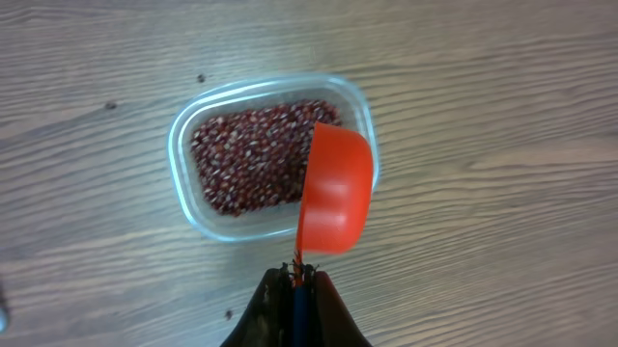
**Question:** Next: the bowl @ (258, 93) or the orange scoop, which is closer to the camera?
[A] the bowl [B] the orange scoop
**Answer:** [B] the orange scoop

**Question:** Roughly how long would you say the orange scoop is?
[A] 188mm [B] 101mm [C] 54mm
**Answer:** [C] 54mm

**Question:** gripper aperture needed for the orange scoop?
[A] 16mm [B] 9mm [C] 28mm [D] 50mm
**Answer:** [C] 28mm

